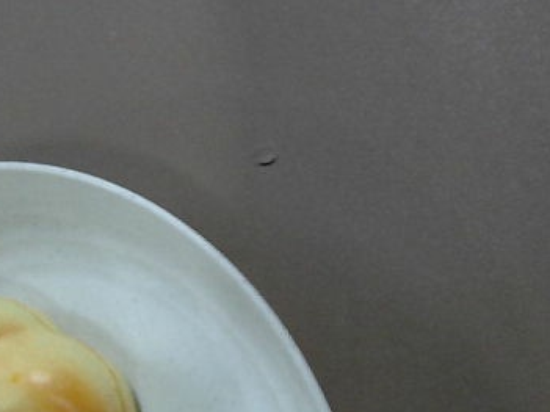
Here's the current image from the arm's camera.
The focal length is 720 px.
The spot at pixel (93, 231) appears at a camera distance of 19.2 cm.
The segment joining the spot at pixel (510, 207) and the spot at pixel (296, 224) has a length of 5.4 cm.
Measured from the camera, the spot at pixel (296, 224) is 19.1 cm away.
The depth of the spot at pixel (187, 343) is 18.4 cm.
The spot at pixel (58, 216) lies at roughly 19.4 cm from the camera.
